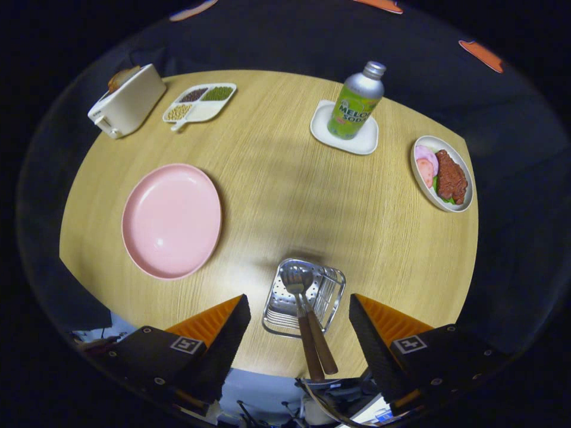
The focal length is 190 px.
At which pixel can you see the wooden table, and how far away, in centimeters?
(284, 178), 31.7 centimeters

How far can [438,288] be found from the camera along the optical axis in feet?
0.879

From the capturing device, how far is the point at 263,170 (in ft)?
1.048

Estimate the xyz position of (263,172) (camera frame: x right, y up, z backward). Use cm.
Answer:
(-3.8, 7.9, -31.9)

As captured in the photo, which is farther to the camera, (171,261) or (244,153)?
(244,153)

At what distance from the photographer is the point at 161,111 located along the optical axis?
35.0cm

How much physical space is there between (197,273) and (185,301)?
63 millimetres

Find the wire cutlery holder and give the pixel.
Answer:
[282, 306]

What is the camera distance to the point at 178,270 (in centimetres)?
26.9

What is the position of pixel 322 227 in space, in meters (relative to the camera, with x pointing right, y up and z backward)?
(0.058, -0.025, -0.299)

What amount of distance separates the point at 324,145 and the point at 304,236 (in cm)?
19.4

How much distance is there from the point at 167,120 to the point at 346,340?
0.610 metres

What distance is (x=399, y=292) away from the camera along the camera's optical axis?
10.60 inches

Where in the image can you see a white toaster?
[128, 101]

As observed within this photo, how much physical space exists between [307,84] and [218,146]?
0.287m

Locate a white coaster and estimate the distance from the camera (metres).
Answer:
[363, 144], 0.329 metres

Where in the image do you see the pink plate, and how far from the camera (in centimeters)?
(172, 221), 29.2 centimeters

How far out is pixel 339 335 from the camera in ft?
0.816

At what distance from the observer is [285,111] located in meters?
0.351

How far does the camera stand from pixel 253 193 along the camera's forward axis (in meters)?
0.310

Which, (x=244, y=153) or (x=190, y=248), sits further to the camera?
(x=244, y=153)

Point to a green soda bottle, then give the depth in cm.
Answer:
(358, 103), 21.9 cm
